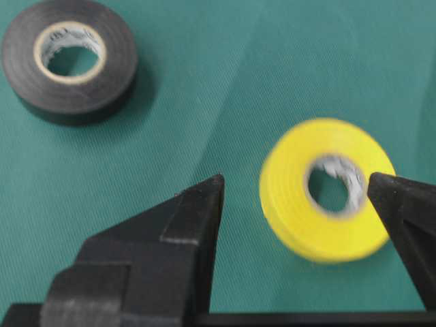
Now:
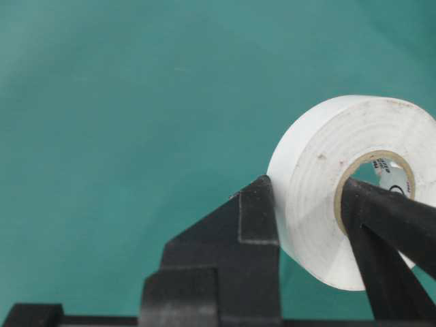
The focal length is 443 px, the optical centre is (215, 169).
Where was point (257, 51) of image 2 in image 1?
out of view
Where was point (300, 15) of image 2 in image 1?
out of view
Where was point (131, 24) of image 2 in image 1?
out of view
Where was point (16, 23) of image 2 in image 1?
out of view
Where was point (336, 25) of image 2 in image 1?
out of view
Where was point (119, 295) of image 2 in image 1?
out of view
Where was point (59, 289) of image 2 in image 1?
out of view
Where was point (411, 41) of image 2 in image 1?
out of view
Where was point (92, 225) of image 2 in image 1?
out of view
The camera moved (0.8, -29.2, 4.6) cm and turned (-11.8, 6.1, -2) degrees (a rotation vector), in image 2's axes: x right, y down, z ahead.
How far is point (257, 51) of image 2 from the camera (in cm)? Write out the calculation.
In image 1: out of view, so can't triangulate
Depth by eye ≈ 24.7 cm
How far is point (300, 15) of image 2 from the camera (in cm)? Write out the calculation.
In image 1: out of view, so can't triangulate
Depth by eye ≈ 25.6 cm
